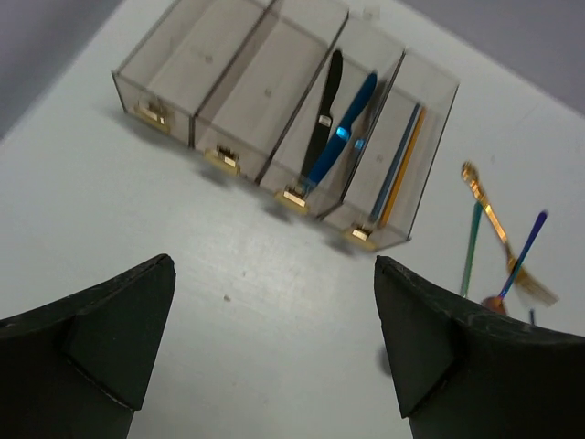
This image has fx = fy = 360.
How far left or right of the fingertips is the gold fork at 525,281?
0.312 meters to the right.
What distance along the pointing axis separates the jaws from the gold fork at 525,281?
0.152 meters.
